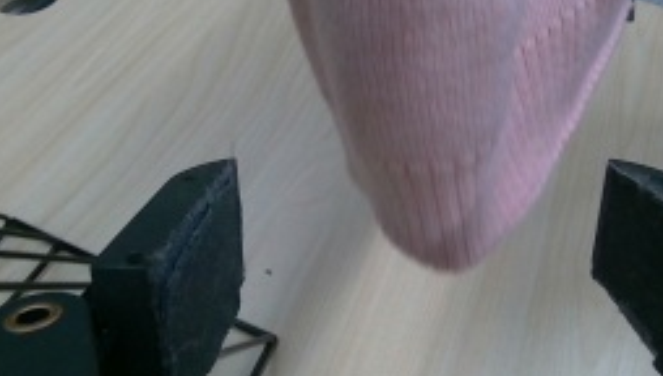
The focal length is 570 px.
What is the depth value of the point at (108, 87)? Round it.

39 cm.

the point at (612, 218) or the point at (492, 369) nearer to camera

The point at (612, 218).

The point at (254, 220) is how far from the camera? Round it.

33 cm.

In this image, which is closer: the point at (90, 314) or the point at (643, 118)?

The point at (90, 314).

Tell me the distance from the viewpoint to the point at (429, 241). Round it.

13 cm.

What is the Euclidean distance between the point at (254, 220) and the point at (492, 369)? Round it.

15 cm.

